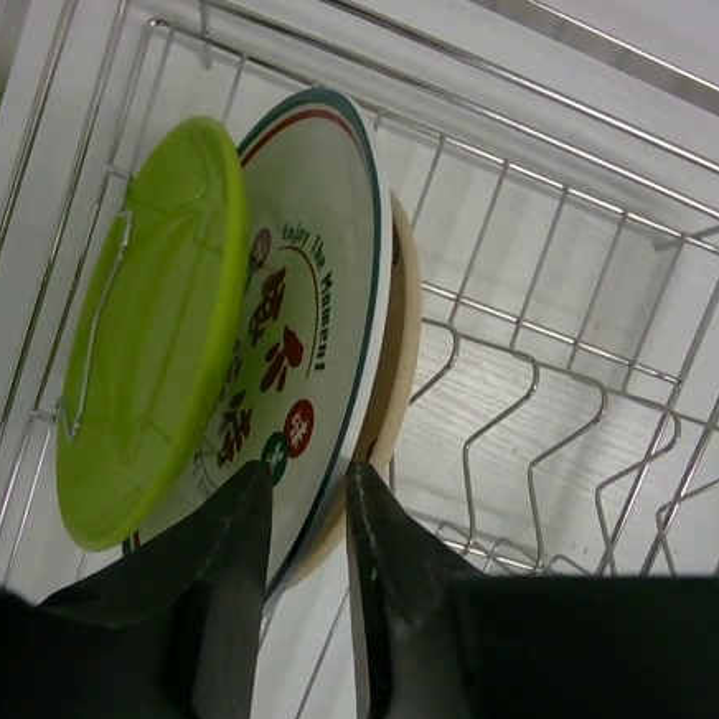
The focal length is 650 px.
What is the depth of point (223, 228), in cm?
17.3
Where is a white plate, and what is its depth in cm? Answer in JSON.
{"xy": [294, 399], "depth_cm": 16.8}
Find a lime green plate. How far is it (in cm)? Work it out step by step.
Pixel: (162, 305)
Edges: (94, 550), (216, 123)
Apparent size = √((216 - 94)² + (550 - 123)²) = 444 px
Actual size ≈ 13.4 cm
Depth = focal length · actual size / apparent size = 650 · 13.4 / 444 = 19.6 cm
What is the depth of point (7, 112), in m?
0.283
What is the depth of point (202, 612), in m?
0.075
